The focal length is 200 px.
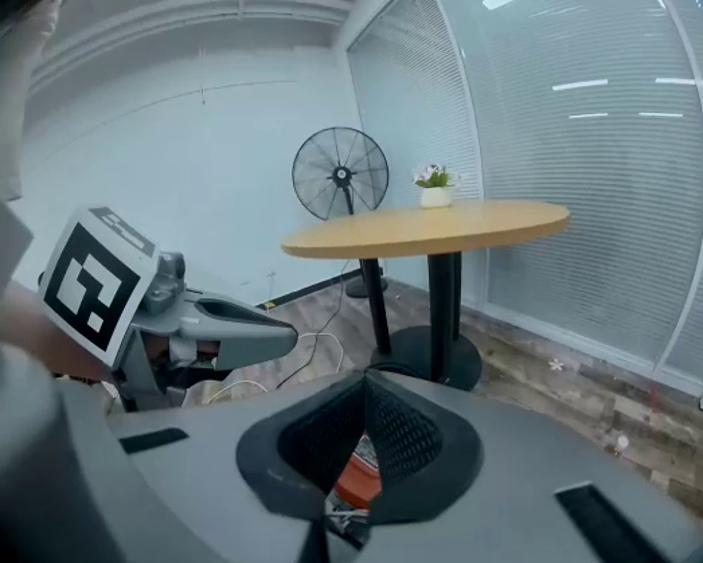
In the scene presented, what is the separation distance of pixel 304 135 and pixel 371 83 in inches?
29.59

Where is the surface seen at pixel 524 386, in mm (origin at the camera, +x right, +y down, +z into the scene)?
(756, 478, 663)

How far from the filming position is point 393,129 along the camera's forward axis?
1.31 meters

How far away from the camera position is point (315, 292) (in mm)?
2119

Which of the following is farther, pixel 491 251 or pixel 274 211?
pixel 274 211

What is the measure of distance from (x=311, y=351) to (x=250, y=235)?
1.15 meters

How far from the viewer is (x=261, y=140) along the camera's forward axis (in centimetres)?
148.3

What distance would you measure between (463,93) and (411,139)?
19.03 inches

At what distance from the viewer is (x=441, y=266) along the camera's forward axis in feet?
1.74

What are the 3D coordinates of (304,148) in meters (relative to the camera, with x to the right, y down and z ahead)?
(-0.394, -1.069, 1.436)

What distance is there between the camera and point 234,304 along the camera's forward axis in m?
0.18

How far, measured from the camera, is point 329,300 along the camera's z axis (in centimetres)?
187.8

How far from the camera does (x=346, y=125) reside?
1697 mm

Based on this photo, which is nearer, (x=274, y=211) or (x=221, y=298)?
(x=221, y=298)

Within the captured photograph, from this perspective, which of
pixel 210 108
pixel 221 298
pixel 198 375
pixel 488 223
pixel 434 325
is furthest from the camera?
pixel 210 108

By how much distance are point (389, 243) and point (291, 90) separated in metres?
2.15

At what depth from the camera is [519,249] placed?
88.4 cm

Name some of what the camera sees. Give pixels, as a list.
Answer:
- vacuum [355, 481]
